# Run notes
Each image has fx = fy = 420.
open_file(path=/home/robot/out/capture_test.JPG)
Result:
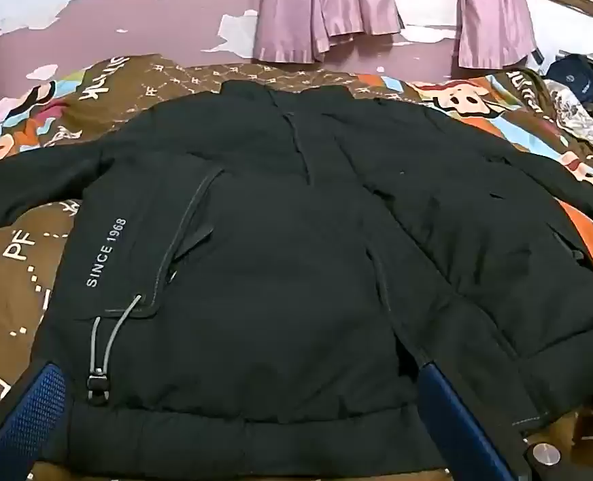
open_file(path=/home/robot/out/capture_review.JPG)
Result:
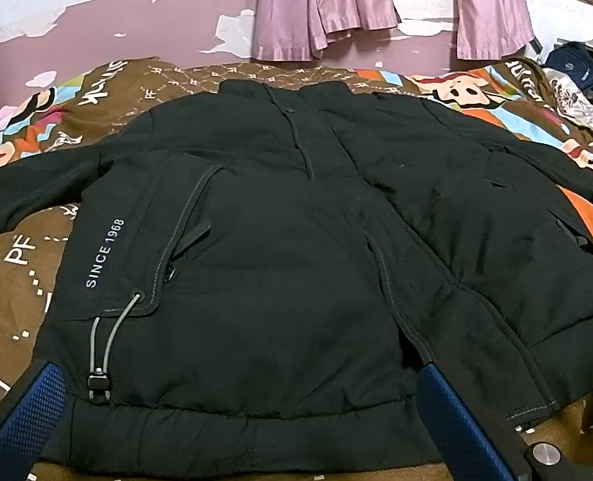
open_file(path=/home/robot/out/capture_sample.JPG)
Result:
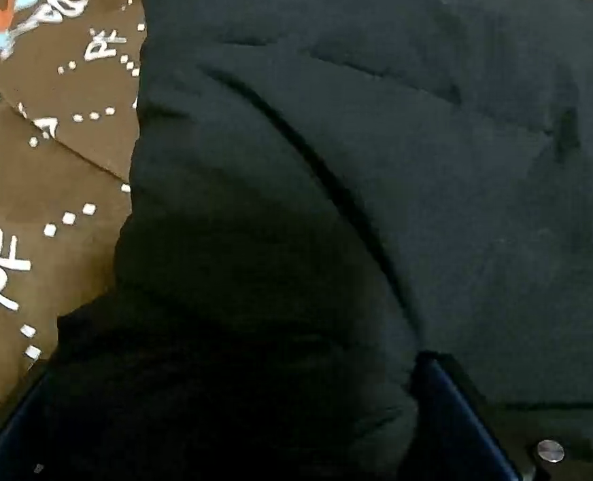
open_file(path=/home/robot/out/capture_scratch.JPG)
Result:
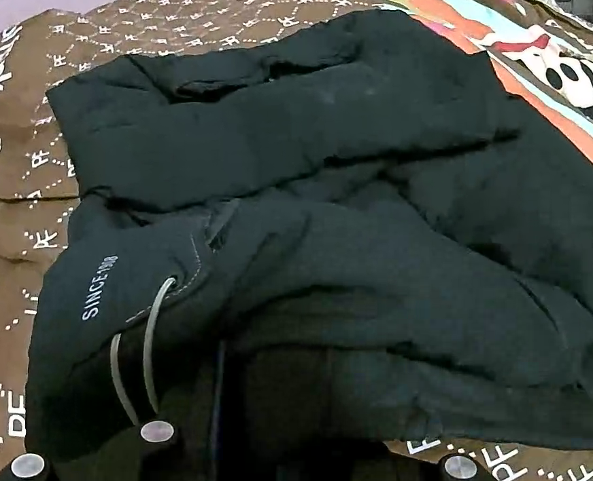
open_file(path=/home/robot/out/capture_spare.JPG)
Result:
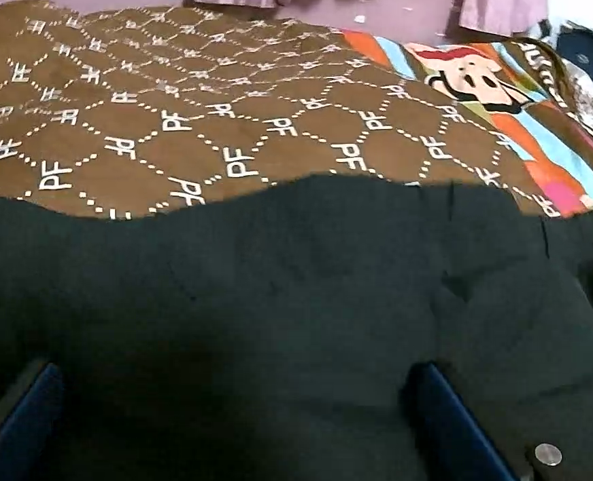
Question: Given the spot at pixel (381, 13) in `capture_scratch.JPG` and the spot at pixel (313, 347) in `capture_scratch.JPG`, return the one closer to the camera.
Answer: spot at pixel (313, 347) in `capture_scratch.JPG`

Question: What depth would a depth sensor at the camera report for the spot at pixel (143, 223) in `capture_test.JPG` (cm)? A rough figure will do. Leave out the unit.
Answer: 25

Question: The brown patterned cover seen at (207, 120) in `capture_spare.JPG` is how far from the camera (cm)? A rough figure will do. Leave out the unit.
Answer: 39

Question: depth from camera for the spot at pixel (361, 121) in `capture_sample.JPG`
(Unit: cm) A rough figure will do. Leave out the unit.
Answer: 12

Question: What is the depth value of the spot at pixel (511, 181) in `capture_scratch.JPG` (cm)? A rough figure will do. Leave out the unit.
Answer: 31

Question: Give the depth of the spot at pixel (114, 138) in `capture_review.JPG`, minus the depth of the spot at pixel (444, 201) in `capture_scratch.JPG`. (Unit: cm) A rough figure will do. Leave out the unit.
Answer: 19

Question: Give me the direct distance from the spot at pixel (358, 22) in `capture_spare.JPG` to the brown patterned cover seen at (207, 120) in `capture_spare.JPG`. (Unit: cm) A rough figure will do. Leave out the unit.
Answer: 79

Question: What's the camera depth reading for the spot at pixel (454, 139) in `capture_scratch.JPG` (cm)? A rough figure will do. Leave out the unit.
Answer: 36

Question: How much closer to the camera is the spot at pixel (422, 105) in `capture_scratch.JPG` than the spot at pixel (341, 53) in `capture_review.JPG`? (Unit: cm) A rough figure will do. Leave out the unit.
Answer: 93

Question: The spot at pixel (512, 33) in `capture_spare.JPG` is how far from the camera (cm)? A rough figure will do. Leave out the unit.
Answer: 102

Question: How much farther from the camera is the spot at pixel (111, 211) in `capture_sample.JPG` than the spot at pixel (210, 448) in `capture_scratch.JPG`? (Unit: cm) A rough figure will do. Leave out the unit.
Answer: 7

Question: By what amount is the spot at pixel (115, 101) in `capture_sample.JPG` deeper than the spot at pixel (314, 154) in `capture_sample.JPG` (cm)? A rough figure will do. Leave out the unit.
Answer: 7

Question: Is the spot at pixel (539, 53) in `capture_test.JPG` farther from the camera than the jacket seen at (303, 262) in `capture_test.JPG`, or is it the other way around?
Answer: spot at pixel (539, 53) in `capture_test.JPG`

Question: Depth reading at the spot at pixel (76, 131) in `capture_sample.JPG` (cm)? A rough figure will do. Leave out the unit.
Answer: 17

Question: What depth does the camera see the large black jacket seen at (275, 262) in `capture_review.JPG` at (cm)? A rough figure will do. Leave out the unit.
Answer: 24

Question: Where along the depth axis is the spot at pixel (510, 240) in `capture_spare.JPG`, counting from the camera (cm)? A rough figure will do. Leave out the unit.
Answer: 20

